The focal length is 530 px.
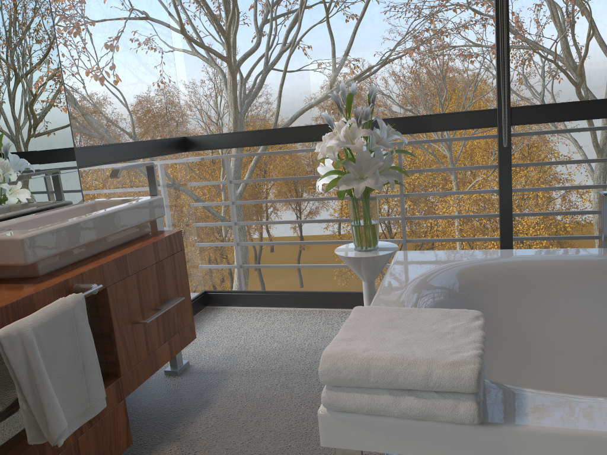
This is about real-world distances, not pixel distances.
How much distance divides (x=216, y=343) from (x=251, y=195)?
175 ft

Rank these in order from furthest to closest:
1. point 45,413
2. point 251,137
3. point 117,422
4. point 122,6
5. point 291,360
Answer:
1. point 122,6
2. point 251,137
3. point 291,360
4. point 117,422
5. point 45,413

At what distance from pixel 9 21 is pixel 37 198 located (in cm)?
66

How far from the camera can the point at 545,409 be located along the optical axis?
103cm

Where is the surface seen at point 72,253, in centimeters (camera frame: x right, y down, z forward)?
(-76, 10, 174)

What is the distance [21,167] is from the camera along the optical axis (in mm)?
1965

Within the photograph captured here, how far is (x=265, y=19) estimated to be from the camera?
1616 centimetres

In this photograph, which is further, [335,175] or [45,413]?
[335,175]

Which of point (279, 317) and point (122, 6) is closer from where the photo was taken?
point (279, 317)

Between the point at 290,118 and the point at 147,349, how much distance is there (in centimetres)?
1395

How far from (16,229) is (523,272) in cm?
185

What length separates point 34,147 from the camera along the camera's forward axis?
2.03 meters

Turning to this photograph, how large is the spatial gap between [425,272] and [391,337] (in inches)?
35.2

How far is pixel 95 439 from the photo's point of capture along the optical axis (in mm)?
1658

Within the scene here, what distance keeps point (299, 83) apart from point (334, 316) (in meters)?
2.85

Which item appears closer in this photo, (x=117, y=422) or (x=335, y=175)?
(x=117, y=422)

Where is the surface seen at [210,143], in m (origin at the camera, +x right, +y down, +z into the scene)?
(-0.56, -0.47, 3.14)

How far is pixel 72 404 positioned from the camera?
1445mm

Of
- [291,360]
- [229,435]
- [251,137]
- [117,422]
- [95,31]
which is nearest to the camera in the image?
[117,422]

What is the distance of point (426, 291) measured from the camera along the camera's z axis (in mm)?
1836

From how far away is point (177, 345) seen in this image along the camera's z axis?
213 centimetres

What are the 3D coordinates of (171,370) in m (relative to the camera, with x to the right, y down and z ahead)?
(-0.61, 0.69, 2.45)

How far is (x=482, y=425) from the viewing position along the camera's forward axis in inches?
39.4
